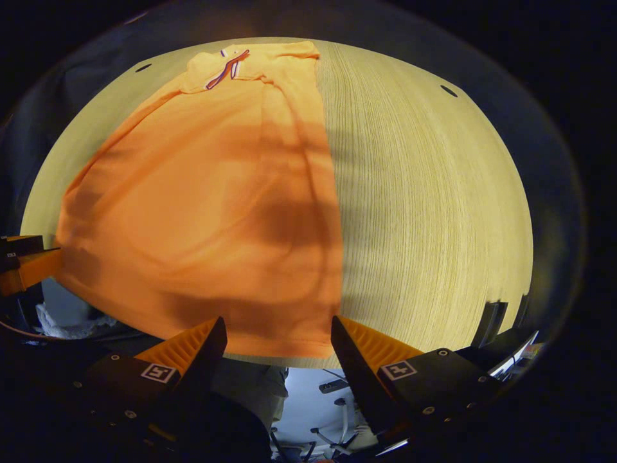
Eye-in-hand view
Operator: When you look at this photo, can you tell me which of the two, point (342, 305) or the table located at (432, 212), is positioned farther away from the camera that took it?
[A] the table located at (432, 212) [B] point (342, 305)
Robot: [A]
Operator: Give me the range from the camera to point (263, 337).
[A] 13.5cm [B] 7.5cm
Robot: [A]
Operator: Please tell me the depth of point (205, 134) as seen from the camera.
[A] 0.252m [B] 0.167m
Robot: [B]
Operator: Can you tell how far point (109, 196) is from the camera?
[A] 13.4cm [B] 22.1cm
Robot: [A]
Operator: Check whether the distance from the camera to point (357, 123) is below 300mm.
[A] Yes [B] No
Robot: [A]
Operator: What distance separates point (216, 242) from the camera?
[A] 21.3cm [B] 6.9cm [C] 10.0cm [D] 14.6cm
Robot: [D]
